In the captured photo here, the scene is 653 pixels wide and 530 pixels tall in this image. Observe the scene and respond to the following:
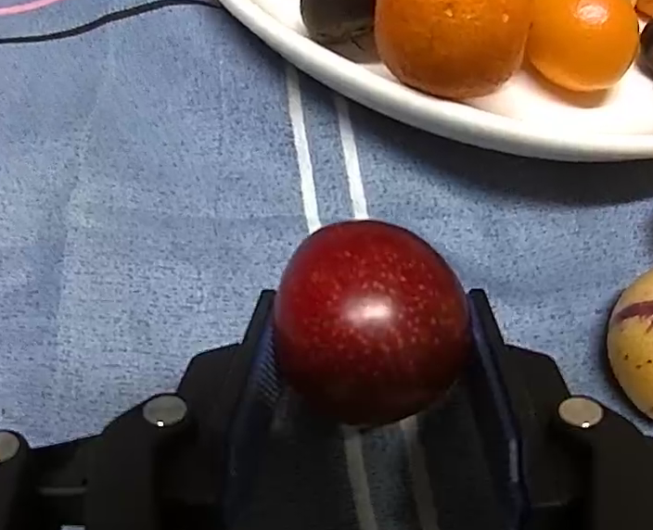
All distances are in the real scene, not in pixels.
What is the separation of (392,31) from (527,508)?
3.85 inches

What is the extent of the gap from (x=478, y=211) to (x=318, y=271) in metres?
0.070

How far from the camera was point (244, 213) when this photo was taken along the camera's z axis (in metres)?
0.152

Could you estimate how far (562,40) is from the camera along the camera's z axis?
148 mm

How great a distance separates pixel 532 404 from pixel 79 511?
0.071 m

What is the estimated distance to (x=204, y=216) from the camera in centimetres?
15.1

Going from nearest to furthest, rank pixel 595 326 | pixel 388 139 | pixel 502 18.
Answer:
1. pixel 502 18
2. pixel 595 326
3. pixel 388 139

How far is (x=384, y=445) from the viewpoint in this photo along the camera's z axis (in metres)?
0.126

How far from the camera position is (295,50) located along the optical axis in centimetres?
13.6

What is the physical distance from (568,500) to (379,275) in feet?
0.167

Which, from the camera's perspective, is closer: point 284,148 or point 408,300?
point 408,300

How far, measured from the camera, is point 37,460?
0.256ft

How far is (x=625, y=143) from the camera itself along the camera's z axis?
12.5 cm

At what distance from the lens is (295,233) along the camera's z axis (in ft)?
0.491

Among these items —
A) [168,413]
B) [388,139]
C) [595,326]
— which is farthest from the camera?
[388,139]

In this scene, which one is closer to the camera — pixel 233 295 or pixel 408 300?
pixel 408 300

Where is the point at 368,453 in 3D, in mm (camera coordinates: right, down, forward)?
(9, 43, 125)

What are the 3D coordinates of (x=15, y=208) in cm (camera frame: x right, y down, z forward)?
(-9.0, -1.3, 14.7)

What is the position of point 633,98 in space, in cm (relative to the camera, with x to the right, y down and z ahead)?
(10.6, -5.4, 17.0)

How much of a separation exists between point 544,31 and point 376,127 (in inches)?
2.32

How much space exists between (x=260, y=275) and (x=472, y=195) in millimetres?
63

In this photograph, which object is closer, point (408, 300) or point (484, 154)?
point (408, 300)

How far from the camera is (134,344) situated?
13.2cm
